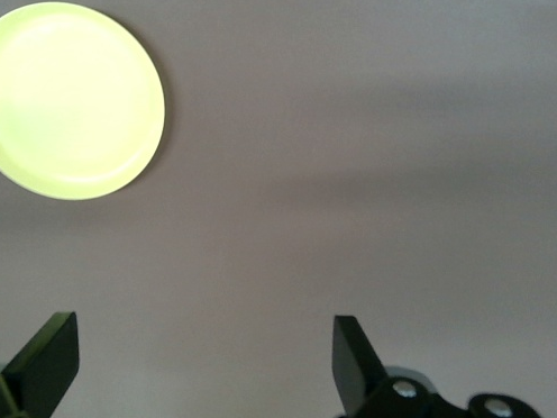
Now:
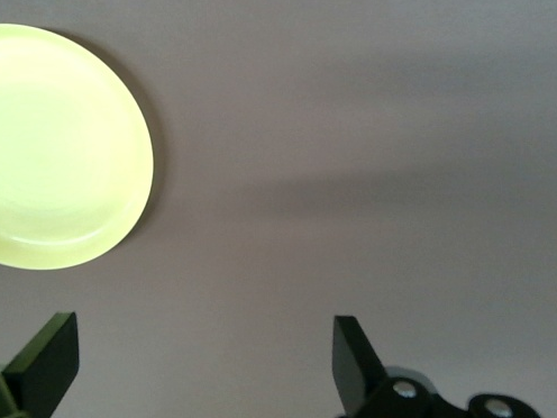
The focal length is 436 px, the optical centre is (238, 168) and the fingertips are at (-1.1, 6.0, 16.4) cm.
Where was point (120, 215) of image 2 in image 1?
[128, 163]
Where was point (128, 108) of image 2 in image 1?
[148, 78]
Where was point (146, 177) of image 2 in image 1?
[155, 134]
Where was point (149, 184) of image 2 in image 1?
[157, 140]
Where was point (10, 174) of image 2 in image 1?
[48, 121]
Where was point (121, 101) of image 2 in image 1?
[143, 72]
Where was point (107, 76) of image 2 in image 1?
[134, 49]
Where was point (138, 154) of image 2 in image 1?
[151, 116]
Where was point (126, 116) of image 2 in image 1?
[146, 84]
